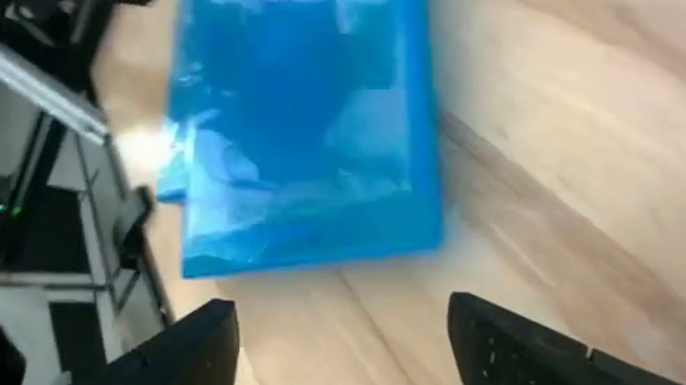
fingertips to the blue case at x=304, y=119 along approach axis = 87 millimetres
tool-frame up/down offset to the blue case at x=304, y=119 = up: 34 millimetres
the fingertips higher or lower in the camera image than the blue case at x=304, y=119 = lower
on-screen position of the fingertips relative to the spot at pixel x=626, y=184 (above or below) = below
